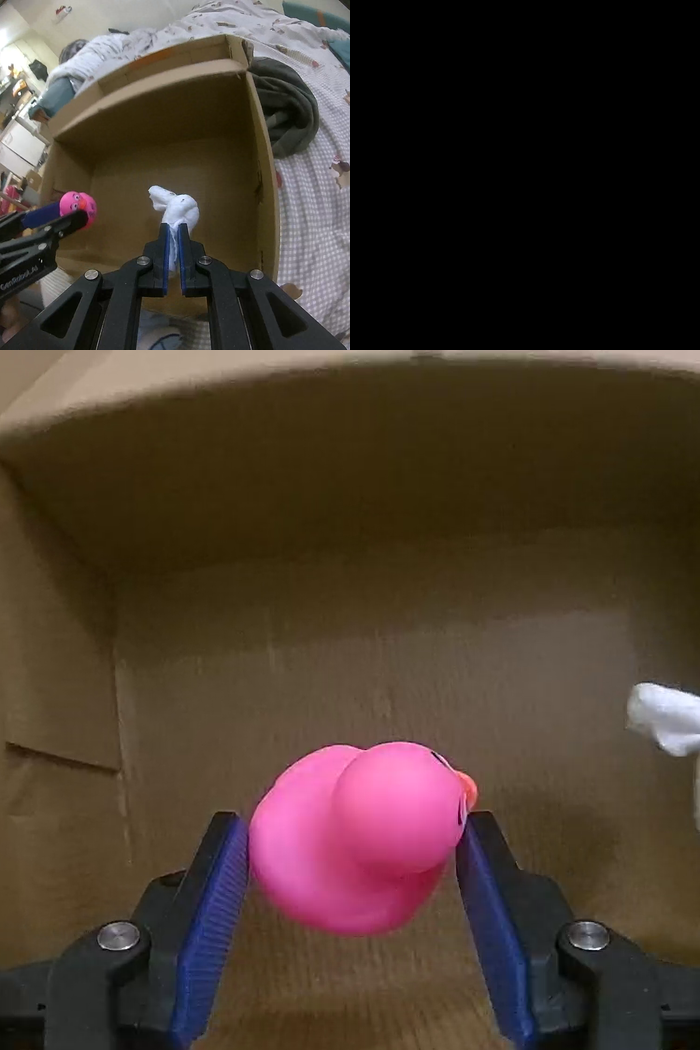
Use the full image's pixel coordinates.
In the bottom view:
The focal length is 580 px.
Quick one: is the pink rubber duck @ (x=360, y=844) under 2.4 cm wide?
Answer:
nope
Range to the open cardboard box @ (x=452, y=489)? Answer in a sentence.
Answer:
The open cardboard box @ (x=452, y=489) sits about 19.3 cm away.
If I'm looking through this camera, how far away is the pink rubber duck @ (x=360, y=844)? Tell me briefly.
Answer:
Close to 10.6 cm.
